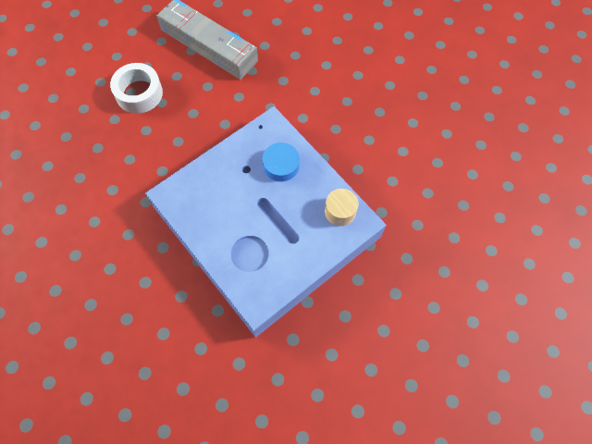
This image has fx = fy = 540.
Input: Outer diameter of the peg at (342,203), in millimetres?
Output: 27 millimeters
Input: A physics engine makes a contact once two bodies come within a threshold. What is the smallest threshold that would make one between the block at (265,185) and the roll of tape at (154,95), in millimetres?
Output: 90 millimeters
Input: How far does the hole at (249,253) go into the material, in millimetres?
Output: 4 millimeters
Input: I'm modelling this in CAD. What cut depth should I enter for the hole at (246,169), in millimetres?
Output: 7 millimeters
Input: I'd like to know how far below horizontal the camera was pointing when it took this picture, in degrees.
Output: 68 degrees
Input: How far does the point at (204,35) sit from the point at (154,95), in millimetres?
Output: 83 millimeters
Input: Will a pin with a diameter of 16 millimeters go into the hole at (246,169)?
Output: Nope
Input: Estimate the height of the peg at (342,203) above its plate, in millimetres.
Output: 18 millimeters
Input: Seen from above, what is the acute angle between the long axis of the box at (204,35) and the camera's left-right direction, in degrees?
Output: 36 degrees
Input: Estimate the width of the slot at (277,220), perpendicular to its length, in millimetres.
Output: 11 millimeters
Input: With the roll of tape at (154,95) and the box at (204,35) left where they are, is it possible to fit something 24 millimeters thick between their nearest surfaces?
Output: Yep
